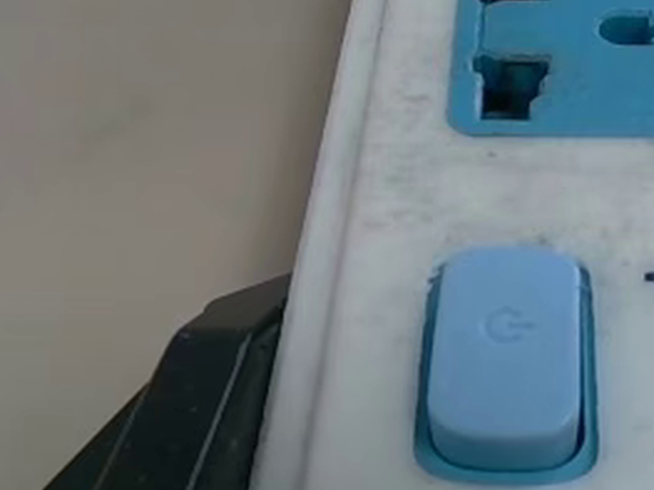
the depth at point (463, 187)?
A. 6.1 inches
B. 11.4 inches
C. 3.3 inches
C.
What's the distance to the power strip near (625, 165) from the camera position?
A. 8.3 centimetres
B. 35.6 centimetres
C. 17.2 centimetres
A.
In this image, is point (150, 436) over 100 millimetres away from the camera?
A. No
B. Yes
A.
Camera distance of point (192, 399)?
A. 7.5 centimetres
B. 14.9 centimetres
A.
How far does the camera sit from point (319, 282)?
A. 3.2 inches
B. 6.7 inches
A.
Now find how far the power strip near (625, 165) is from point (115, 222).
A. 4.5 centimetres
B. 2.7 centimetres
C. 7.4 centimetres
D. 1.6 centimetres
C.
